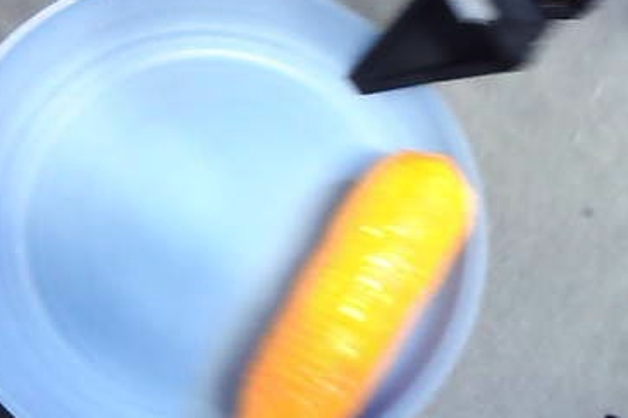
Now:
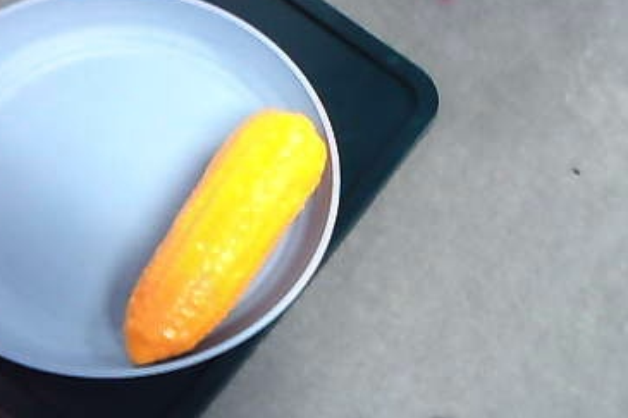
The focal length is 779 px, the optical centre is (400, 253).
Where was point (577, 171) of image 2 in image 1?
[589, 212]
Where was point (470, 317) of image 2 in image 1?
[482, 365]
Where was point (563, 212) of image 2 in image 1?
[575, 255]
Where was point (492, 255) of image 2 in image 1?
[504, 300]
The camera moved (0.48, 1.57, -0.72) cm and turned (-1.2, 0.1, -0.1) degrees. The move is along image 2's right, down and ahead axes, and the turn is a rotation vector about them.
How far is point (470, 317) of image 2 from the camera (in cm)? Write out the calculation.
Match in image 1: (482, 365)
Lens distortion: small
Corrected for the turn = (482, 365) rotated by (1.2, -0.1, 0.1) degrees = (480, 349)
Shift in y = 349 - 317 = 32 px
Pixels from centre = 349 - 253 = 96 px
Depth = (focal length * move down - pixels from centre * move ahead) / shift = (779 * 1.57 - 96 * (-0.72)) / 32 = (1223.03 - (-69.12)) / 32 = 1292.15 / 32 = 40.4 cm
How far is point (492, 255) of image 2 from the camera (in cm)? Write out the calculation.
Match in image 1: (504, 300)
Lens distortion: small
Corrected for the turn = (504, 300) rotated by (1.2, -0.1, 0.1) degrees = (502, 284)
Shift in y = 284 - 255 = 29 px
Pixels from centre = 284 - 253 = 31 px
Depth = (focal length * move down - pixels from centre * move ahead) / shift = (779 * 1.57 - 31 * (-0.72)) / 29 = (1223.03 - (-22.32)) / 29 = 1245.35 / 29 = 42.9 cm
